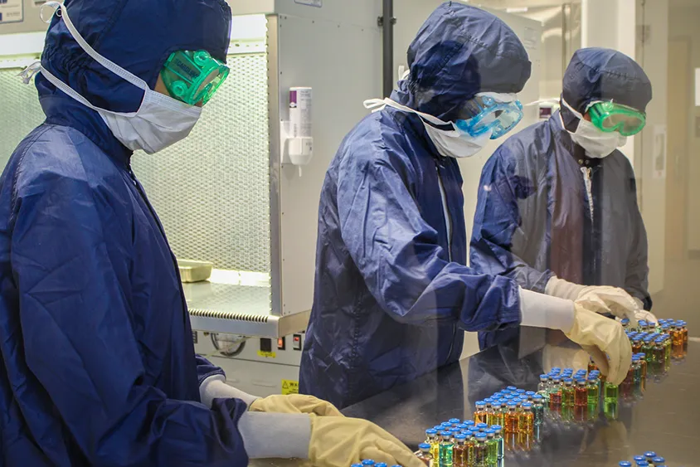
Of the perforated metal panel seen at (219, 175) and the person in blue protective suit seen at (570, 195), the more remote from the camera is the perforated metal panel.
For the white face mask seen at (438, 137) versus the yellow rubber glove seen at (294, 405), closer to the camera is the yellow rubber glove.
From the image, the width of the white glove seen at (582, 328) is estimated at 0.10 meters.
